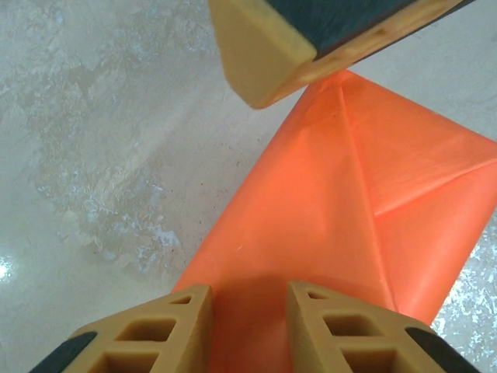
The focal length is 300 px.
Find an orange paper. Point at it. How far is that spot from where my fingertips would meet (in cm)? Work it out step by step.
Where the fingertips would meet: pixel (247, 294), depth ~ 9.4 cm
Orange paper: pixel (366, 201), depth ~ 9.1 cm
Forward = object depth - fingertip depth = 9.1 - 9.4 = -0.3 cm
Right of the fingertips ~ 3.6 cm
Down from the fingertips ~ -2.9 cm
Straight-line distance = sqrt(forward**2 + right**2 + down**2) = sqrt((-0.3)**2 + 3.6**2 + (-2.9)**2) = 4.6 cm
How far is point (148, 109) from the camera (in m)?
0.279
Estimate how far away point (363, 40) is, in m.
0.062
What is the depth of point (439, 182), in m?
0.088
